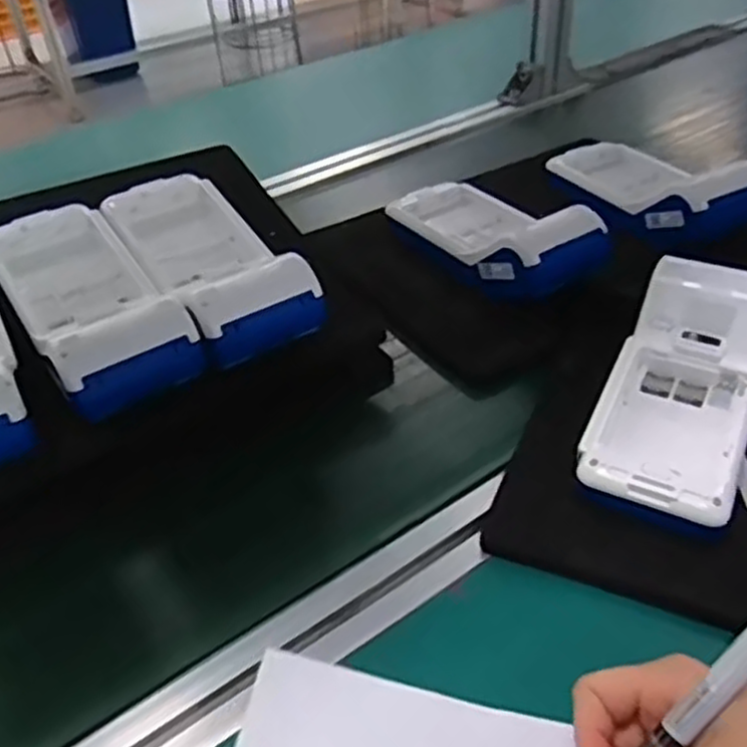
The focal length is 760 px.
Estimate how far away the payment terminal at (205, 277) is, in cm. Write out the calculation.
Endpoints: (157, 179), (283, 345)
True size ≈ 14.0 cm
Apparent size = √((283 - 157)² + (345 - 179)²) = 208 px
Distance from the camera = focal length · true size / apparent size = 760 · 14.0 / 208 = 51.2 cm
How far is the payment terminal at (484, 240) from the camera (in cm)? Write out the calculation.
Endpoints: (384, 210), (611, 250)
True size ≈ 18.5 cm
Apparent size = √((611 - 384)² + (250 - 210)²) = 230 px
Distance from the camera = focal length · true size / apparent size = 760 · 18.5 / 230 = 61.1 cm
